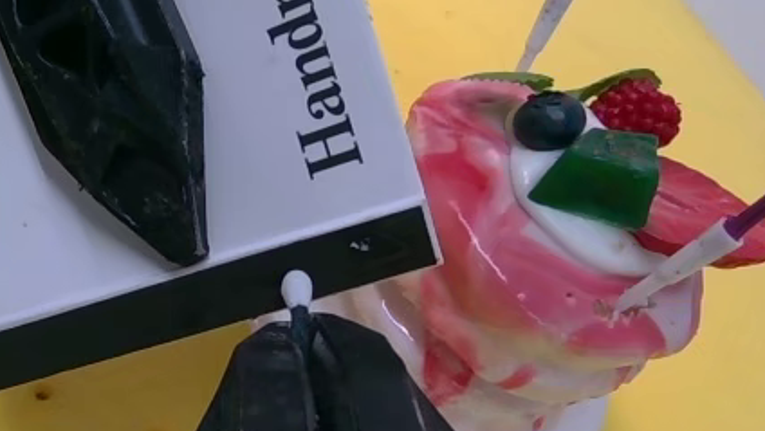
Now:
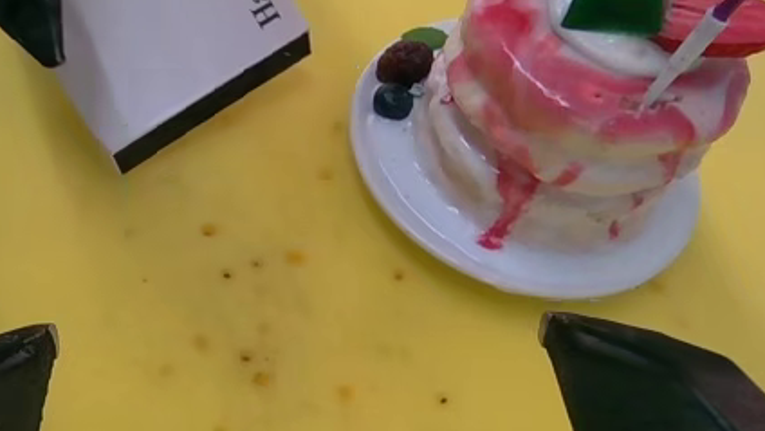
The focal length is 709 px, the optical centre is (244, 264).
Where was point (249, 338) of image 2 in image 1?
out of view
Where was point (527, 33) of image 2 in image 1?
[487, 200]
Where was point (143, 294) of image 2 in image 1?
out of view
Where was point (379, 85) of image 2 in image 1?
hidden
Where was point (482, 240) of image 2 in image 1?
hidden
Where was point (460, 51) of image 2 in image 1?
hidden
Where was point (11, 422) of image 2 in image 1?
on the gripper
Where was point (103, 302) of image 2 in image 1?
out of view
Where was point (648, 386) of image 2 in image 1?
on the gripper
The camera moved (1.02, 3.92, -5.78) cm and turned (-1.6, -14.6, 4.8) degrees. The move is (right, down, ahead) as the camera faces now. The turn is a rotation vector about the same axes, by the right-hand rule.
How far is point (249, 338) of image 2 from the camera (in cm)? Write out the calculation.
Same point in image 1: out of view, so can't triangulate
Depth ≈ 21.6 cm
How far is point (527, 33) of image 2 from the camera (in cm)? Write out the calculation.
Same point in image 1: (487, 200)
Lens distortion: small
Corrected for the turn = (487, 200) rotated by (1.6, 14.6, -4.8) degrees = (706, 139)
Disparity in x = 706 - 527 = 179 px
Pixels from centre = 706 - 244 = 462 px
Depth = (focal length · move right - pixels from centre · move ahead) / disparity = (709 · 1.02 - 462 · (-5.78)) / 179 = (723.18 - (-2670.36)) / 179 = 3393.54 / 179 = 19.0 cm
